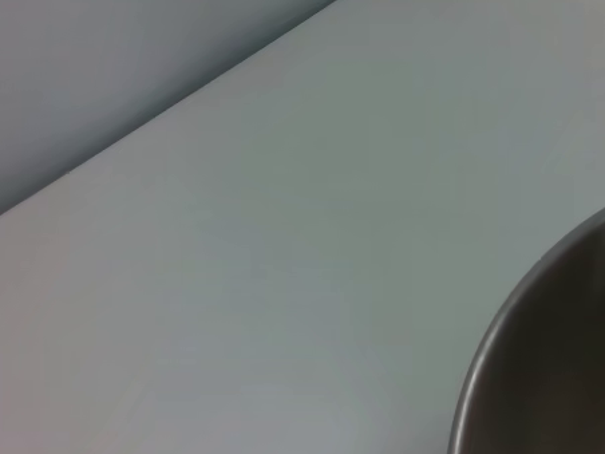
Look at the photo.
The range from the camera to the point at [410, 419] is 0.277 m.
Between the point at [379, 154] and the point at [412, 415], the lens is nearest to the point at [412, 415].
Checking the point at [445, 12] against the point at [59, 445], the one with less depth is the point at [59, 445].
